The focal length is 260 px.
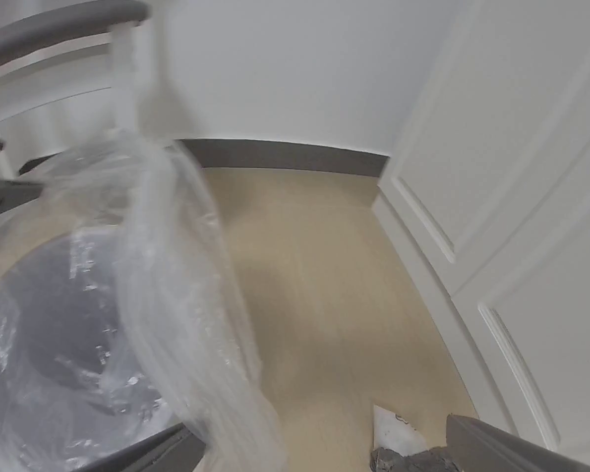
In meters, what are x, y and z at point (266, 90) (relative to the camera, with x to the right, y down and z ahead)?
(-0.084, -0.404, 0.691)

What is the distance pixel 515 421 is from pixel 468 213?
37.7 cm

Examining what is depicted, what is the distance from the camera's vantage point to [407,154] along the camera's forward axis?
60.1cm

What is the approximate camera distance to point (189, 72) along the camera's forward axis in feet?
2.003

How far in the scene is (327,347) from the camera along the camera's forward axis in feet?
1.403

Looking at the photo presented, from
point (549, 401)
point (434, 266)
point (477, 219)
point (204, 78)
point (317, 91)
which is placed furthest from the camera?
point (317, 91)

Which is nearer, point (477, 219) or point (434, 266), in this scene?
point (477, 219)

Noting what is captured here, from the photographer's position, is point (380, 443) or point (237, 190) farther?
point (237, 190)

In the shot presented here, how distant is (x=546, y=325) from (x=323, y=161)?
77.5cm

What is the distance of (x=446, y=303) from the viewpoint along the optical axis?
469 mm

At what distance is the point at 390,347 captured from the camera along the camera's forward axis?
442mm

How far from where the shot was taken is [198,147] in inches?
29.66

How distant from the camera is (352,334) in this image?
45.5 cm

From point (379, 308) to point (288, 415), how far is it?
292 mm

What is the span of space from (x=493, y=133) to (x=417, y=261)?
0.328 meters

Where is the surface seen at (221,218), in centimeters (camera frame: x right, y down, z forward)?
(-17.9, -4.5, 63.5)

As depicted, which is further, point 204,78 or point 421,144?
point 204,78

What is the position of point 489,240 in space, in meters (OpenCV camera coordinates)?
(0.327, -0.007, 0.368)

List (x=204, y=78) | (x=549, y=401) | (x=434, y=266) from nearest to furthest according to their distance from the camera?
(x=549, y=401), (x=434, y=266), (x=204, y=78)

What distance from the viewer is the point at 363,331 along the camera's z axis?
0.462 metres

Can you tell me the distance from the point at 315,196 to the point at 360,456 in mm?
666

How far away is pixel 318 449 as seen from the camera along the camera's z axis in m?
0.293

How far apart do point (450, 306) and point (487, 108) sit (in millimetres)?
386
